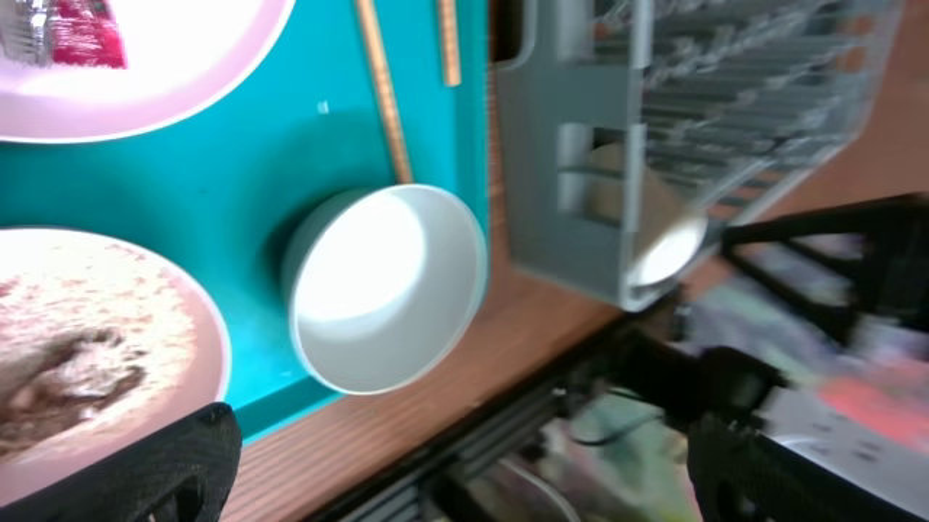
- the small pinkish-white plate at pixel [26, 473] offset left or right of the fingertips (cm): left: 17.2
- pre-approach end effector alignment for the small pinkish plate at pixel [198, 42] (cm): left: 11.0; up: 6.9
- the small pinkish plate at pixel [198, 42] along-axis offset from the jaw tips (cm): 14.1
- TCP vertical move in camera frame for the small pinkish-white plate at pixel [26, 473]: down
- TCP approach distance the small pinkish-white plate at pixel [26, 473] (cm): 5.7
